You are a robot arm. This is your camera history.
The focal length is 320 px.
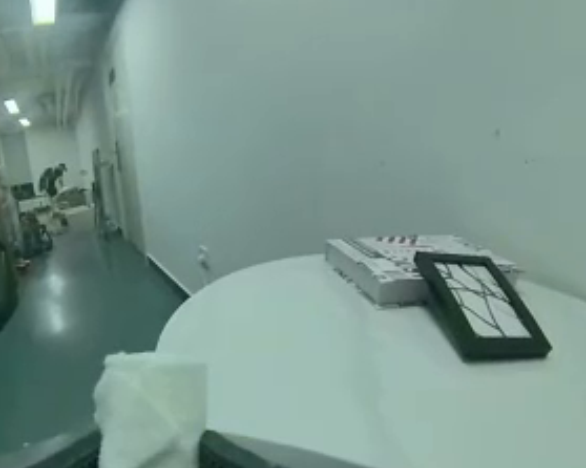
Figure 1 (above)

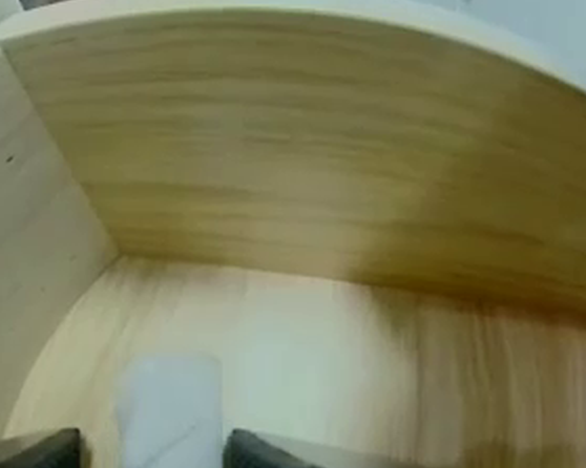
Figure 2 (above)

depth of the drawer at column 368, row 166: 0.1 m
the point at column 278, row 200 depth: 0.1 m
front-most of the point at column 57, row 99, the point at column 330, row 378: The point at column 57, row 99
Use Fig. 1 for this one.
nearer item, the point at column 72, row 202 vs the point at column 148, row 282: The point at column 148, row 282
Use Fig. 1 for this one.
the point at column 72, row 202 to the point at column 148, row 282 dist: 2.1 m
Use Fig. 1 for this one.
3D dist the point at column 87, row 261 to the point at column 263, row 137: 2.4 m
